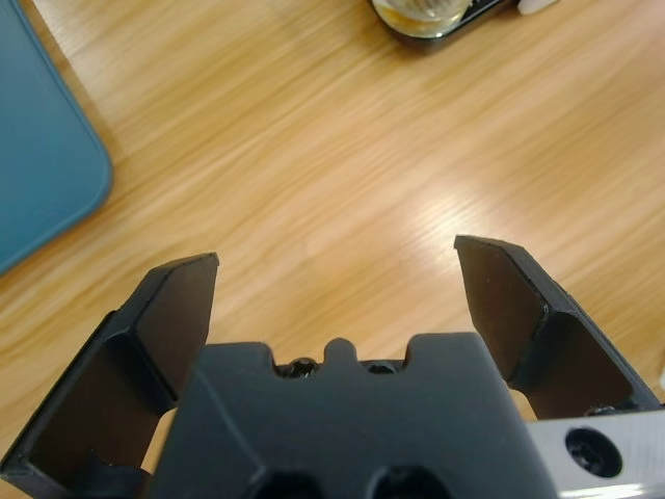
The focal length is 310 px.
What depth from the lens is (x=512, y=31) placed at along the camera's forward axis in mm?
221

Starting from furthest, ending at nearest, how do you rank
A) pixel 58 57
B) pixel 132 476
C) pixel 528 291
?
pixel 58 57 → pixel 528 291 → pixel 132 476

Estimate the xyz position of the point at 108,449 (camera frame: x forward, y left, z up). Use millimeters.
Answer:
(66, 50, -39)

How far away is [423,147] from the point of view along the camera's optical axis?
222 millimetres

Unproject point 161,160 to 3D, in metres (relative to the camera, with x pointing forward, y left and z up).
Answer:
(0.214, 0.123, 0.076)

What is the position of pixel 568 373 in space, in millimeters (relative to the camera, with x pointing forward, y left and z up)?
(73, -54, -25)

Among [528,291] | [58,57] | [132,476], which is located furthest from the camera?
[58,57]

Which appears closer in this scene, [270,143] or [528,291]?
[528,291]

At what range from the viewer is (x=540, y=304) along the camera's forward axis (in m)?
0.074

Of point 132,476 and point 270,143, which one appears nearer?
point 132,476

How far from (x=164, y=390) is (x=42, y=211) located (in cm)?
21.8

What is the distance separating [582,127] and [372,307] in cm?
20.7

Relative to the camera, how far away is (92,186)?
210mm

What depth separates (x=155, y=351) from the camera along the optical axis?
0.078 m

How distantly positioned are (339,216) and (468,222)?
9.5cm

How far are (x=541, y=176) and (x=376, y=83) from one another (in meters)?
0.139

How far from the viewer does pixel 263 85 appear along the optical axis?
0.214 m

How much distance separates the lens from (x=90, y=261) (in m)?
0.215

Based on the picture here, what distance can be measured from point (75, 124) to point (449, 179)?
0.868 ft

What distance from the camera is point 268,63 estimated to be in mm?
214

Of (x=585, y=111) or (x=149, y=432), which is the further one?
(x=585, y=111)

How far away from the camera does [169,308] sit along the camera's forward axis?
8.7 cm

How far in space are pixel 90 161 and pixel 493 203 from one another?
286mm
